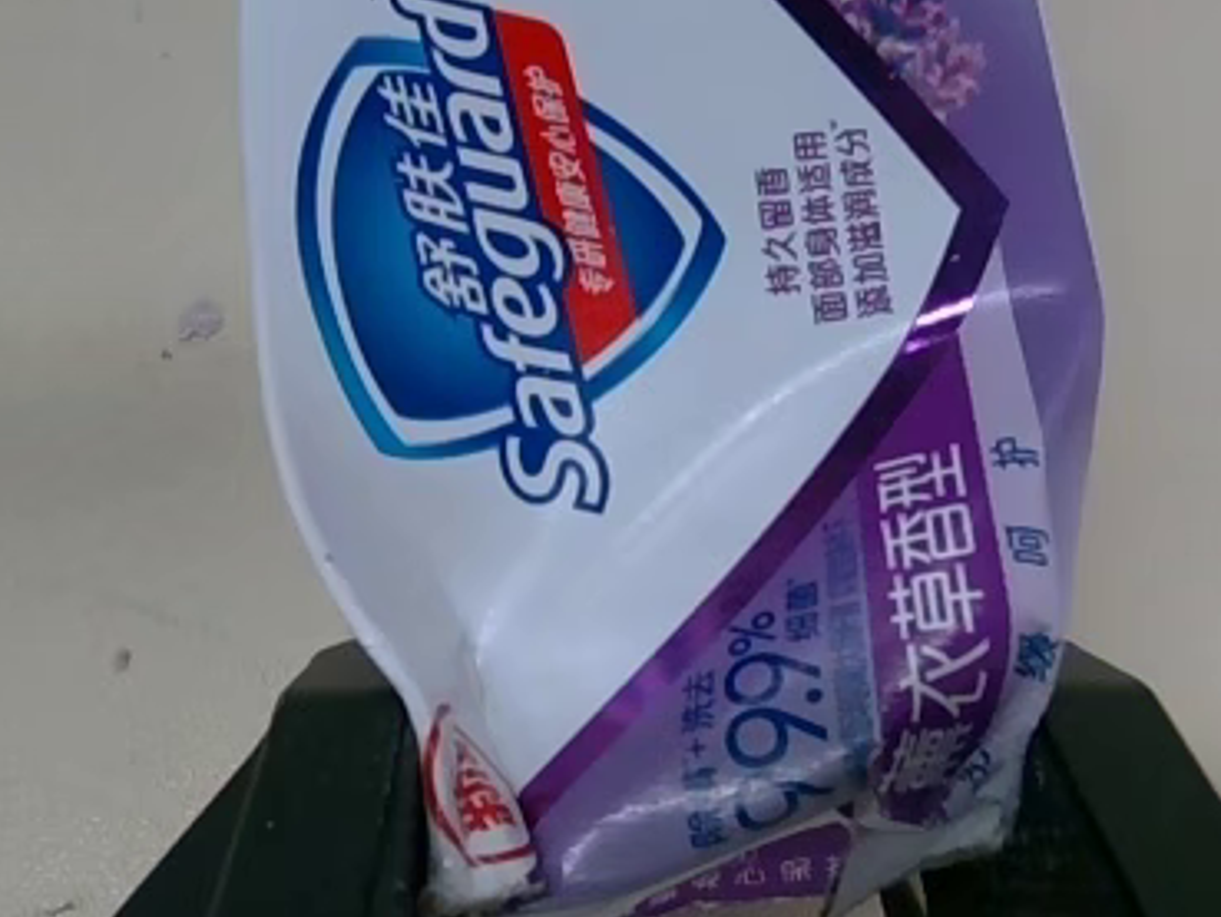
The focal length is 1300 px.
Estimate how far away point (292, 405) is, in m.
0.084
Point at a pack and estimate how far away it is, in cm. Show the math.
Position in the image: (676, 296)
Edge pixels: (282, 474), (1091, 414)
Span in pixels = sqrt((1091 - 282)^2 + (474 - 414)^2) = 811 px
Real span ≈ 5.0 cm
Depth = focal length * real span / span in pixels = 1300 * 5.0 / 811 = 8.0 cm
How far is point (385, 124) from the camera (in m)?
0.089
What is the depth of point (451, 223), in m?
0.087
